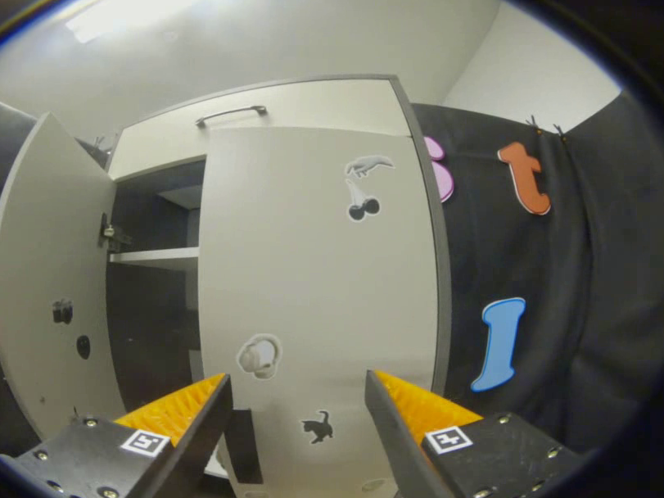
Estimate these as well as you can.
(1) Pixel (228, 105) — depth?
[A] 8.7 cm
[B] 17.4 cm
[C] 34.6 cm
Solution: [C] 34.6 cm
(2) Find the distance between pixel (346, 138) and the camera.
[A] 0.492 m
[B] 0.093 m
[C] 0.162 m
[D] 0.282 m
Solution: [D] 0.282 m
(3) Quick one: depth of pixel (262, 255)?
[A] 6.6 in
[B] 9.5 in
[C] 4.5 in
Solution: [B] 9.5 in
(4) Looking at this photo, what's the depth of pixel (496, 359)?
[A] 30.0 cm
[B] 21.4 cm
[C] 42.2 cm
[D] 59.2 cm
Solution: [D] 59.2 cm
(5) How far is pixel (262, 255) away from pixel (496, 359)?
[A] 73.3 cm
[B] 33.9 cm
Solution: [A] 73.3 cm
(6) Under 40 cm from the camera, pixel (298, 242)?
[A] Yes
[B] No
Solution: [A] Yes
